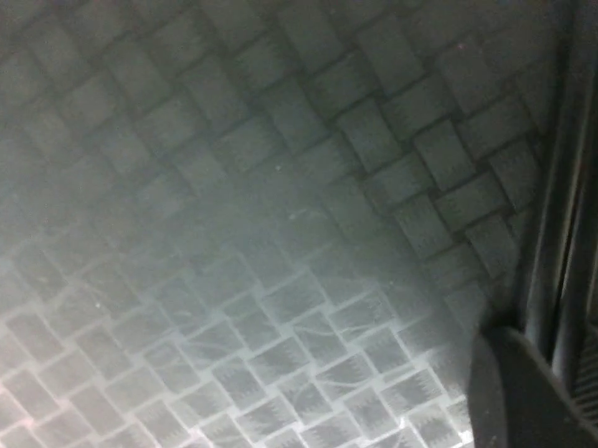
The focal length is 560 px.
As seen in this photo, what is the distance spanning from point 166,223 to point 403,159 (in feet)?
0.163

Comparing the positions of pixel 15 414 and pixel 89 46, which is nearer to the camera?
pixel 89 46

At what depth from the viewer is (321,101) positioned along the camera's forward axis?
108 millimetres

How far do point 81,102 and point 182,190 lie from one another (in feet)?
0.083

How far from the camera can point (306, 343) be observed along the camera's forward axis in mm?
122

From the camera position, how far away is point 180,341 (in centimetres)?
12.4

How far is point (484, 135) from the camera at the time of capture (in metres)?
0.108

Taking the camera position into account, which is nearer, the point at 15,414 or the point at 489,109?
the point at 489,109

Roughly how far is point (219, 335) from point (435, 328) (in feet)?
0.153

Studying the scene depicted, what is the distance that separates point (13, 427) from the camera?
13.3cm

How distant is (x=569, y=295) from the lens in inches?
4.48

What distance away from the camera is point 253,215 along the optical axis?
0.378 feet

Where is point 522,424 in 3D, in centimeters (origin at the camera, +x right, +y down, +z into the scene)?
(3.3, 3.0, 8.3)

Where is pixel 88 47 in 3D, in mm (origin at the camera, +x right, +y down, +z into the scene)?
(-40, -33, 109)

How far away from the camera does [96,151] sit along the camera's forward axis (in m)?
0.114

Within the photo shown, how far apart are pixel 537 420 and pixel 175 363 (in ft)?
0.249

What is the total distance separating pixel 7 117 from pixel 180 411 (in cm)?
7.2

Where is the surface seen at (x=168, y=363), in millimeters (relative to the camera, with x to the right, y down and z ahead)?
(-29, 31, 126)

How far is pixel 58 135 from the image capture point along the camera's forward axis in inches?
4.48

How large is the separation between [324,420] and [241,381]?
2.1 cm

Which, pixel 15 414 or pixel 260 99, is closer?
pixel 260 99
